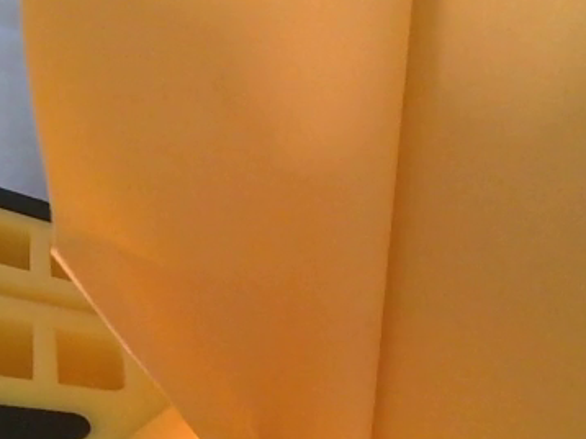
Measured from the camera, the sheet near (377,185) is 0.09 m away.
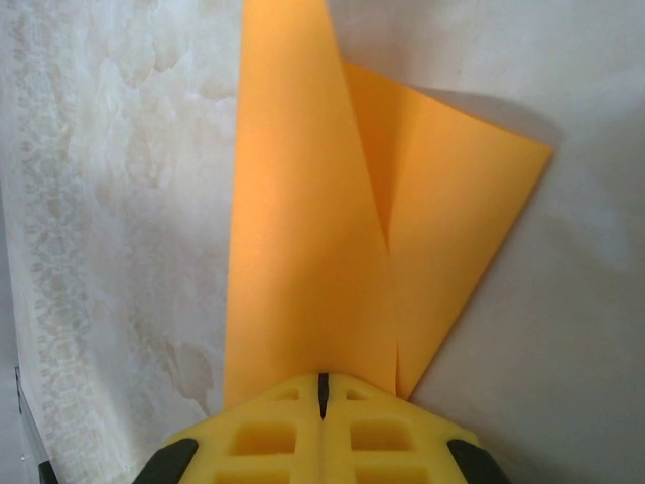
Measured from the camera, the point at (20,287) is 0.48 m away.
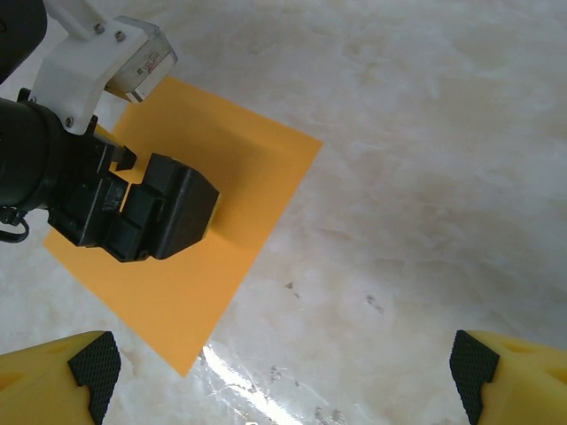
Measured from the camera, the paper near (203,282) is 0.26 m away.
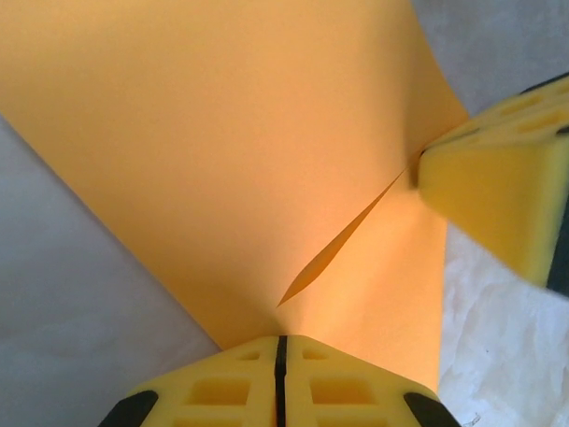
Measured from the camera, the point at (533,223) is 0.08 m away.
